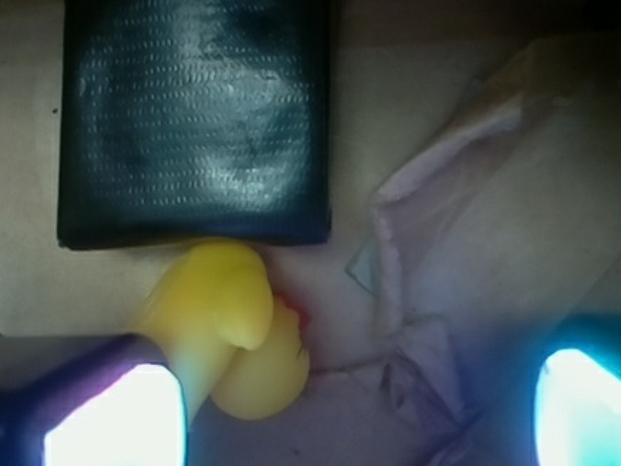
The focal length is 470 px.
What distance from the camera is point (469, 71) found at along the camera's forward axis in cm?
8.9

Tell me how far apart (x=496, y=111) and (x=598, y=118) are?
0.114 feet

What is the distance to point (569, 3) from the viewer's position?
0.084 meters

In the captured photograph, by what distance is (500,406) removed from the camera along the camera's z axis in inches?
3.52

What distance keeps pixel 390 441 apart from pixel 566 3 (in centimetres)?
9.2

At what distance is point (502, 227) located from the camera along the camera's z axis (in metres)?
0.088

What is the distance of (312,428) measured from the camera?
9.2 cm

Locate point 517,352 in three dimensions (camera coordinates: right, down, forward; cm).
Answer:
(4.0, 2.3, 8.9)

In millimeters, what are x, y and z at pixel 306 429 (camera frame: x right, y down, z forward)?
(-1, 38, 92)

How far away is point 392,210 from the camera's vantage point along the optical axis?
8.5 cm

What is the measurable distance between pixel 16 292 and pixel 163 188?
0.045m

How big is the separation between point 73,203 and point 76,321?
0.102ft

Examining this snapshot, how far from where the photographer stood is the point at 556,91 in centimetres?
8.6

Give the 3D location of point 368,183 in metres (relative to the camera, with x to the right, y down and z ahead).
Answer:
(0.011, -0.010, 0.090)

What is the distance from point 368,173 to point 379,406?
0.045m

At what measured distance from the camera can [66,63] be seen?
70mm

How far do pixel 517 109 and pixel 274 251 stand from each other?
0.165ft

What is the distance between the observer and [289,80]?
70mm
